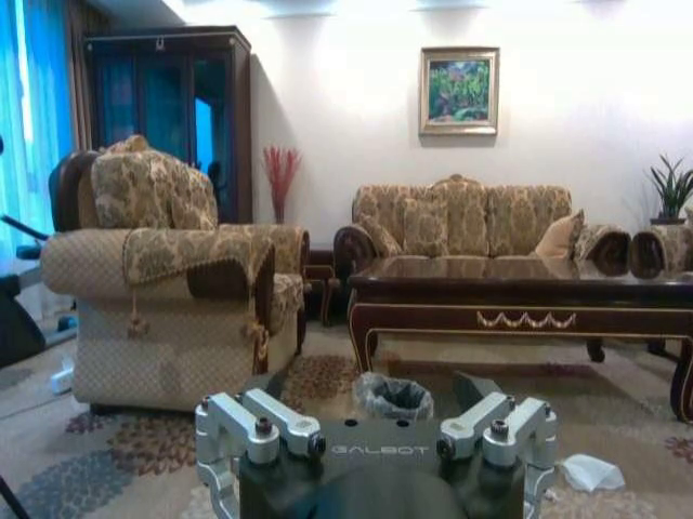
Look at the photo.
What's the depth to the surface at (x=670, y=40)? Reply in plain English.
It's 3.38 m away.
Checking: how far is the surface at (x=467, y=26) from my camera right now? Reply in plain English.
Roughly 3.53 m from the viewpoint.
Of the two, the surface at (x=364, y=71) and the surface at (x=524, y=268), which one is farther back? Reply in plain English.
Probably the surface at (x=364, y=71).
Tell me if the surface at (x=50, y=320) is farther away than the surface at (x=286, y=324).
yes
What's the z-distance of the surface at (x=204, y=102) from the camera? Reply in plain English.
That's 3.43 m.
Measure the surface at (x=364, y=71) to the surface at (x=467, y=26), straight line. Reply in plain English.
The distance is about 1.09 m.
